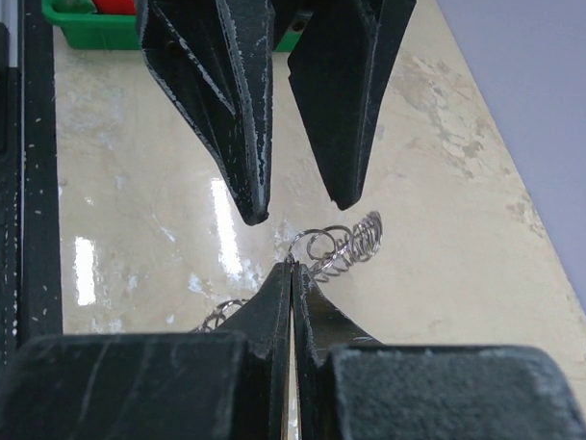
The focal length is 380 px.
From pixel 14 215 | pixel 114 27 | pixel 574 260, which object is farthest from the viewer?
pixel 574 260

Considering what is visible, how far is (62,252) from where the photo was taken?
424 mm

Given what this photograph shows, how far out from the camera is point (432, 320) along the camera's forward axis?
0.50 m

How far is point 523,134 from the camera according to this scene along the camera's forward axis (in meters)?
0.64

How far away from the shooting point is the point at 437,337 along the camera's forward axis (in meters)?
0.49

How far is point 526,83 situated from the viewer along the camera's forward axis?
62.4 centimetres

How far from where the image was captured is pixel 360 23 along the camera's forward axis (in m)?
0.13

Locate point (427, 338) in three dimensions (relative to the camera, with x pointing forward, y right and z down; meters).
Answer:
(0.490, 0.176, 0.155)

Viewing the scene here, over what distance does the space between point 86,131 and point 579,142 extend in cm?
69.7

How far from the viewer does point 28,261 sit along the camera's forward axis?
0.41 metres

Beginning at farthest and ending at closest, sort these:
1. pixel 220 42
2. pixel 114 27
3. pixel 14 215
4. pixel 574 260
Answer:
pixel 574 260, pixel 114 27, pixel 14 215, pixel 220 42

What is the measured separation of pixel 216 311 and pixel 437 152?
1.414 feet

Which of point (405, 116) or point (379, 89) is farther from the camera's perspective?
point (405, 116)

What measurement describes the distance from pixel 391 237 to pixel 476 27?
1.537 feet

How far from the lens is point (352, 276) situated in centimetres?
49.8

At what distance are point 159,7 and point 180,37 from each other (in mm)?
13

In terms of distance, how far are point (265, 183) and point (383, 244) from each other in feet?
1.41

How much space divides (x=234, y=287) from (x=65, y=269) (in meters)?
0.19

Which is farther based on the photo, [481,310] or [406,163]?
[406,163]

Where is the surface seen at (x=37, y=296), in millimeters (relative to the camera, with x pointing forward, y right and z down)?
(402, -274, 82)

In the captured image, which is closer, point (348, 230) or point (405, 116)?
point (348, 230)

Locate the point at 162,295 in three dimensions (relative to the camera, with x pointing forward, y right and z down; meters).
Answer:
(0.432, -0.150, 0.086)

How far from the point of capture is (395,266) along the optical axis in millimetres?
520
